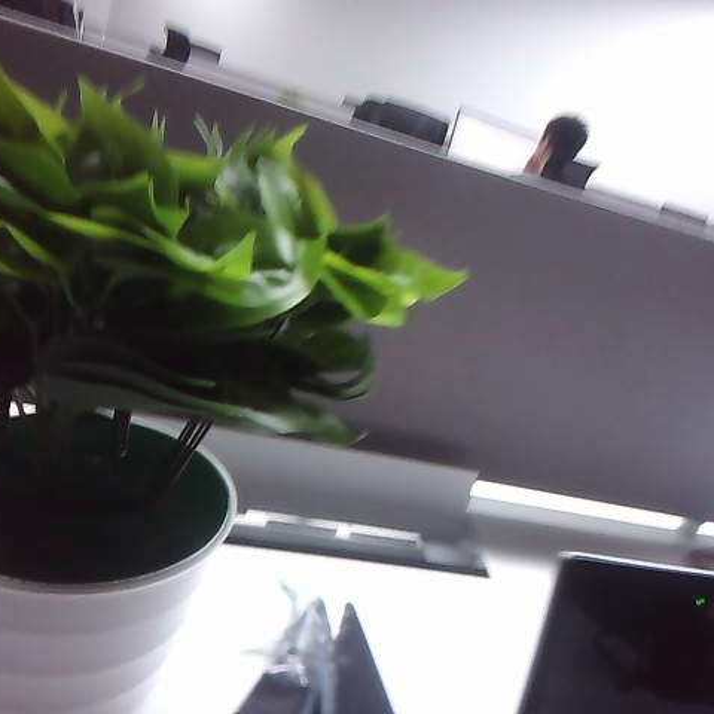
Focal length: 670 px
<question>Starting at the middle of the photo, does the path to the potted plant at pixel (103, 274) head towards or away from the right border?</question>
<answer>away from</answer>
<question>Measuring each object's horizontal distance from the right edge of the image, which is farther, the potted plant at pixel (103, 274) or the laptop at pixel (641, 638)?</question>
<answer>the potted plant</answer>
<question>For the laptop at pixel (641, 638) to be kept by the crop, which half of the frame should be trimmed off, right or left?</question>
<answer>left</answer>
